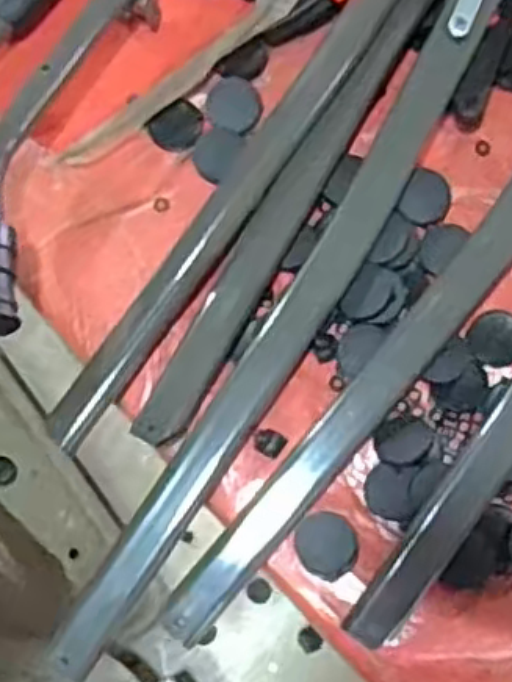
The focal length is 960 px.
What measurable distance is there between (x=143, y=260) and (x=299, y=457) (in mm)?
159

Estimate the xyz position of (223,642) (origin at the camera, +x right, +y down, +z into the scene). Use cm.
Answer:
(-4.6, 42.1, 131.0)

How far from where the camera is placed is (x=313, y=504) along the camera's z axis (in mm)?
553

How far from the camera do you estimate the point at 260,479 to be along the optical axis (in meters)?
0.55

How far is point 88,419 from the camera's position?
1.847 ft

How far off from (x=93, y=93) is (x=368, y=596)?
369 millimetres

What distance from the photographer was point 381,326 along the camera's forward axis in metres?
0.57

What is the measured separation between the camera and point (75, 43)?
0.61 metres

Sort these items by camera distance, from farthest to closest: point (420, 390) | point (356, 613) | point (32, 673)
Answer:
point (32, 673), point (420, 390), point (356, 613)

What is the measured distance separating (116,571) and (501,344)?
263mm

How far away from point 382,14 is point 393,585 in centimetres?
35.4

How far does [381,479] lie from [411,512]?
0.083 ft

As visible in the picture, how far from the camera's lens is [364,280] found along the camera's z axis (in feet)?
1.89

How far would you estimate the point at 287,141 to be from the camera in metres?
0.60

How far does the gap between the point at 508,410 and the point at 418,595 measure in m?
0.12

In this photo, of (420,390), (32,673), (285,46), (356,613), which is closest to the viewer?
(356,613)

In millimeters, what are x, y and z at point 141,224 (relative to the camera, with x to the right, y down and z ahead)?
(-72, -73, 612)

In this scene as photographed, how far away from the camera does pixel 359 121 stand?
0.61m

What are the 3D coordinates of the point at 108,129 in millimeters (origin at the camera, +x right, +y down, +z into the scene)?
(-94, -135, 627)

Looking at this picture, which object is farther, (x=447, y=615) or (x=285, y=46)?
(x=285, y=46)

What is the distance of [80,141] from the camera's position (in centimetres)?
62.6

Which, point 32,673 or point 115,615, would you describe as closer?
point 115,615
